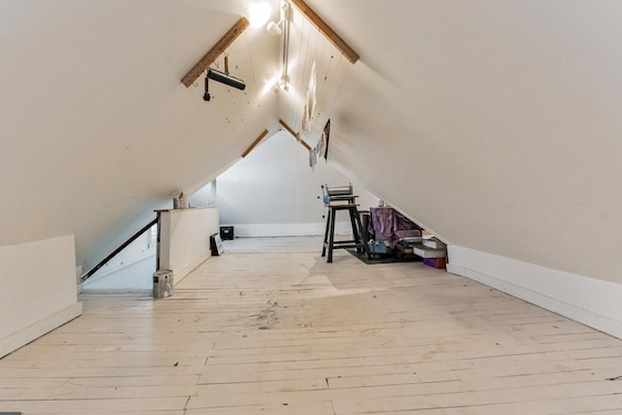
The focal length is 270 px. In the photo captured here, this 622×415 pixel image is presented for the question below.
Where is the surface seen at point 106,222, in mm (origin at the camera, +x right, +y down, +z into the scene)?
(-2047, 151, 2594)

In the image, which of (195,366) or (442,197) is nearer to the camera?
(195,366)

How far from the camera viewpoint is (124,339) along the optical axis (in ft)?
5.92

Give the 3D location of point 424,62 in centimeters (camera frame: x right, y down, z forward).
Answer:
(58, -75, 139)

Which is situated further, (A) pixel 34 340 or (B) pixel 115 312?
(B) pixel 115 312

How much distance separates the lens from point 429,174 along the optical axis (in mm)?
2378

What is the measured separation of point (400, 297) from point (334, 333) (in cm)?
99

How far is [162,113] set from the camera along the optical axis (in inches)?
74.7

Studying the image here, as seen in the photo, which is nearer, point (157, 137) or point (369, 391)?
point (369, 391)

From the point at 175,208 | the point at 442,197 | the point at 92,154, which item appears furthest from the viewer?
the point at 175,208

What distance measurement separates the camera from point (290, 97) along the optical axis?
12.9ft

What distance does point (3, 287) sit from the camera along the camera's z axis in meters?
1.61

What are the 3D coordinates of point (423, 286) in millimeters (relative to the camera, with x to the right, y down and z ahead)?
(1191, 836, 2964)

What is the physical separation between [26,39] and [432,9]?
1503 mm

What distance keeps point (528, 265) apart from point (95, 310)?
12.7 feet

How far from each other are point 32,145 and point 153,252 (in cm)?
423

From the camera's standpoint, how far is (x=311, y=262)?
13.5ft

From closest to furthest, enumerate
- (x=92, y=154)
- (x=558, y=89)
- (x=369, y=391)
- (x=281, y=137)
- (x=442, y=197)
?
(x=558, y=89) < (x=369, y=391) < (x=92, y=154) < (x=442, y=197) < (x=281, y=137)

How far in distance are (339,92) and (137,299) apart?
283 cm

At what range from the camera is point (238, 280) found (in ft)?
10.5

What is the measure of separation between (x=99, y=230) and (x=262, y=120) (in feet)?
9.00

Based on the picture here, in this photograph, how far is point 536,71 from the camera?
3.40 ft

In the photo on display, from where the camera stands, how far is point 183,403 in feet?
3.98
